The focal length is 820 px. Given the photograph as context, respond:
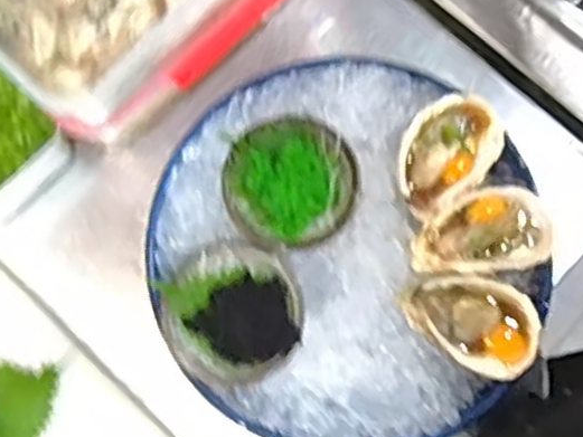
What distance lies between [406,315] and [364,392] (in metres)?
0.053

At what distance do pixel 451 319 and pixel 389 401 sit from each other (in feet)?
0.202

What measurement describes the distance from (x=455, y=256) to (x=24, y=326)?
275 millimetres

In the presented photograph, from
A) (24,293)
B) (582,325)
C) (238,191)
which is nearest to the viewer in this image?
(238,191)

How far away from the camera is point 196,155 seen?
0.511 m

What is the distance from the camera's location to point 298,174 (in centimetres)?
47.0

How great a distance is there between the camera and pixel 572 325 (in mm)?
1304

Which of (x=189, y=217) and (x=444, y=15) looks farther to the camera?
(x=444, y=15)

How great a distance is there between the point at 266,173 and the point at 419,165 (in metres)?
0.094

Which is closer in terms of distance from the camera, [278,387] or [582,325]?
[278,387]

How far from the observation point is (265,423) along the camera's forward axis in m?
0.486

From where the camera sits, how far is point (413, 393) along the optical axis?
49.1 cm

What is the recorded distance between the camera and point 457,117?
50.4 centimetres

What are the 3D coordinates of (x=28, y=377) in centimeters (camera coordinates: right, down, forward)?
(-16.2, 9.8, 50.7)

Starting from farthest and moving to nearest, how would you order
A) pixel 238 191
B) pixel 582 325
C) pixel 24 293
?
pixel 582 325 → pixel 24 293 → pixel 238 191

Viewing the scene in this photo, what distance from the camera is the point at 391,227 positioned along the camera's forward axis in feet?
1.607

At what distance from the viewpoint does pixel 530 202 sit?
498mm

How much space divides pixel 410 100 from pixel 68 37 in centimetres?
21.3

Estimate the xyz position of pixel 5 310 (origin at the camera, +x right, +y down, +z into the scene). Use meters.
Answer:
(-0.184, 0.059, 0.526)

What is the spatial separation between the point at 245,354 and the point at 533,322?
0.167 meters

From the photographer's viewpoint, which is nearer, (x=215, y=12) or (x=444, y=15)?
(x=215, y=12)

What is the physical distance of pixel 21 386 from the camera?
0.505m

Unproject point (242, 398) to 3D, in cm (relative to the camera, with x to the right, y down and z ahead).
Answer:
(-2.8, 10.3, 47.5)
